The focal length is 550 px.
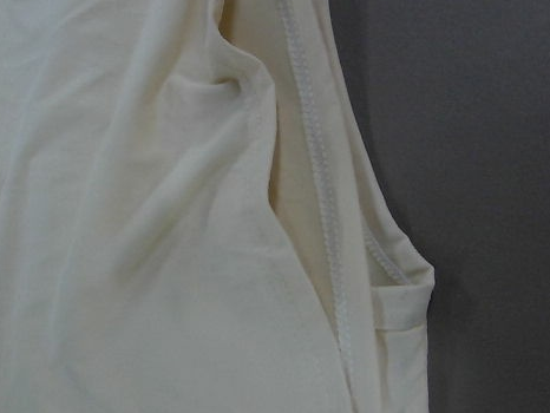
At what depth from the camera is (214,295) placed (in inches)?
10.33

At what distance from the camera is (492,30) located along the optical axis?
22.9 centimetres

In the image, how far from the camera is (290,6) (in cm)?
24.8

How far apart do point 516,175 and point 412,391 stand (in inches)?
3.83

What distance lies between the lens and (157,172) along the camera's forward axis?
272mm

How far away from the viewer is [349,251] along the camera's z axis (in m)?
0.24

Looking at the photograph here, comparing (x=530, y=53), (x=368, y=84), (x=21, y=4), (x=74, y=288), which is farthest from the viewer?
(x=21, y=4)

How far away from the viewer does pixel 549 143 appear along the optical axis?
221 mm

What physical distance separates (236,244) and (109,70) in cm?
11.6

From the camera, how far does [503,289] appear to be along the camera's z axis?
0.737 ft

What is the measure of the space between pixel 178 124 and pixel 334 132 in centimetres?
7.9

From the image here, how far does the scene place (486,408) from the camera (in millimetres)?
225

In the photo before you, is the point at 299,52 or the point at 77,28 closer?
the point at 299,52

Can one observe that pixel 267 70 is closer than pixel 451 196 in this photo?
No

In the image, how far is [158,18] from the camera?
271 millimetres

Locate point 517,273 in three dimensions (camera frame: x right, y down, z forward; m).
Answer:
(0.096, 0.026, 0.223)

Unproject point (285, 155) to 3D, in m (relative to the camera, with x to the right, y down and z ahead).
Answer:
(0.005, -0.024, 0.255)

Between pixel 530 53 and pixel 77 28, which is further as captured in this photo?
pixel 77 28

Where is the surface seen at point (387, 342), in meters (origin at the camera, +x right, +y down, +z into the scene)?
(0.047, 0.057, 0.232)

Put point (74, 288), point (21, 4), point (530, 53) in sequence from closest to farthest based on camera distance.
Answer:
1. point (530, 53)
2. point (74, 288)
3. point (21, 4)

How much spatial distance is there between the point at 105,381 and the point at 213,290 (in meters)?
0.08

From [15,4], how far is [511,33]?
262 millimetres

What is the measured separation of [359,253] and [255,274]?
49 millimetres
